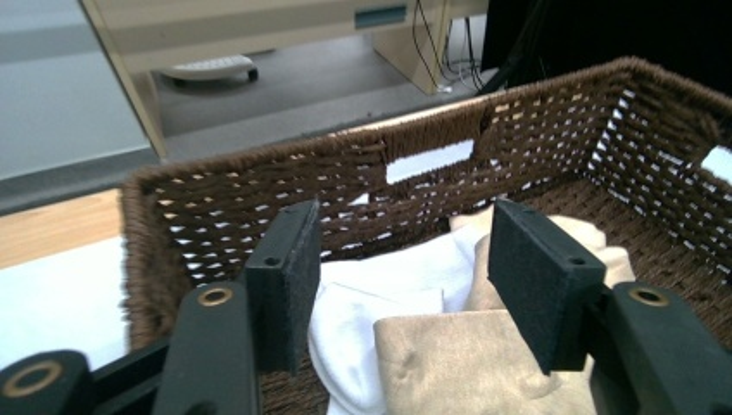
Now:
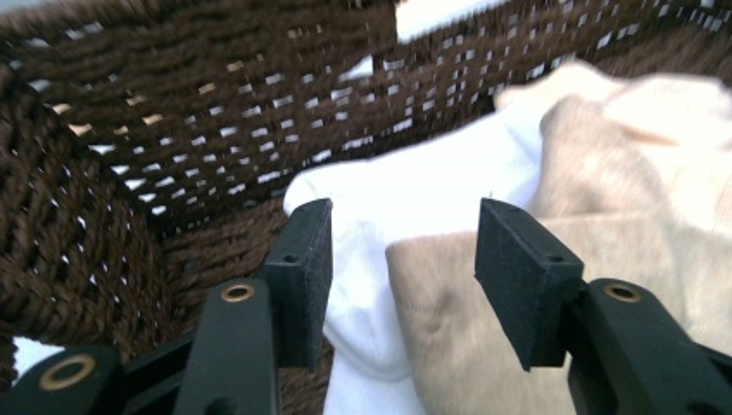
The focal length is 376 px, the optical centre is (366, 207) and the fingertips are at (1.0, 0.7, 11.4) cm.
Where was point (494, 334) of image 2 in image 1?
[440, 383]
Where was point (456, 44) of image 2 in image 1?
[424, 187]
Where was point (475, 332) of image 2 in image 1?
[428, 382]
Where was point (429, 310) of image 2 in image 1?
[399, 363]
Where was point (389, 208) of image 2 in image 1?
[374, 296]
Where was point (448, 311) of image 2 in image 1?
[411, 366]
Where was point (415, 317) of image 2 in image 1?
[390, 367]
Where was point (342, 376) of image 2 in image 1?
out of view
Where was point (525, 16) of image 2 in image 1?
[470, 173]
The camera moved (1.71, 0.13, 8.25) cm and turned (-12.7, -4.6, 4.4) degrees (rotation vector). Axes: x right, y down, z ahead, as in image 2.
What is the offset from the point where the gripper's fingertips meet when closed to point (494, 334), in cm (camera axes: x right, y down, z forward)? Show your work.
Same point in image 1: (440, 383)
Lens distortion: small
Without the rotation = (440, 383) rotated by (12.7, 4.6, -4.4) degrees = (475, 285)
Parallax in y = 285 - 334 = -49 px
Pixels from centre = 285 - 207 = 78 px
Depth = (focal length × move down - pixels from centre × move ahead) / parallax = (376 × 0.13 - 78 × 8.25) / (-49) = (48.88 - 643.5) / (-49) = -594.62 / (-49) = 12.1 cm
Right of the camera = (x - centre x) × depth / focal length = (494 - 366) × 12.1 / 376 = 4.1 cm
Down from the camera = (y - centre y) × depth / focal length = (334 - 207) × 12.1 / 376 = 4.1 cm
Offset = (right, down, depth) - fingertips = (4.1, 4.1, 12.1) - (1.0, 0.7, 11.4) = (3.1, 3.4, 0.7) cm
If I closed now, would that point be between the fingertips? no
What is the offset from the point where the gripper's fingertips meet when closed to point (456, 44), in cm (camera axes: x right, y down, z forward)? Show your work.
Same point in image 1: (424, 187)
Lens distortion: small
Without the rotation = (424, 187) rotated by (12.7, 4.6, -4.4) degrees = (453, 94)
Parallax in y = 94 - 44 = 50 px
Pixels from centre = 94 - 207 = -113 px
Depth = (focal length × move down - pixels from centre × move ahead) / parallax = (376 × 0.13 - (-113) × 8.25) / 50 = (48.88 - (-932.25)) / 50 = 981.13 / 50 = 19.6 cm
Right of the camera = (x - centre x) × depth / focal length = (456 - 366) × 19.6 / 376 = 4.7 cm
Down from the camera = (y - centre y) × depth / focal length = (44 - 207) × 19.6 / 376 = -8.5 cm
Offset = (right, down, depth) - fingertips = (4.7, -8.5, 19.6) - (1.0, 0.7, 11.4) = (3.7, -9.2, 8.2) cm
If I closed now, would that point be between the fingertips? no
